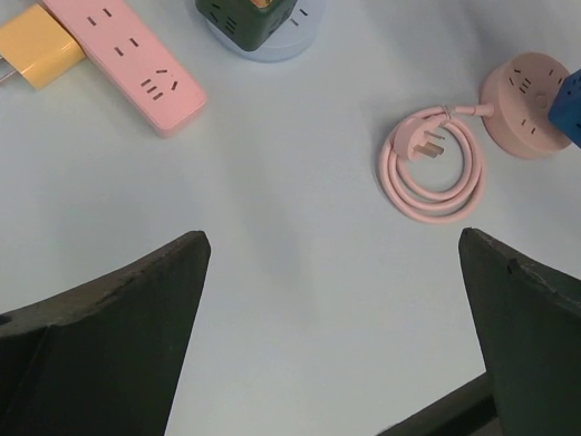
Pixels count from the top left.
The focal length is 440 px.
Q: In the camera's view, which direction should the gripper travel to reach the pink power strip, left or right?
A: left
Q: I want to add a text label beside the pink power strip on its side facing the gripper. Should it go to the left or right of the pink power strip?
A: right
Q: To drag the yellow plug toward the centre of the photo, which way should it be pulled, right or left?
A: right
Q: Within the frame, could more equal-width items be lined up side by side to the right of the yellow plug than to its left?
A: yes
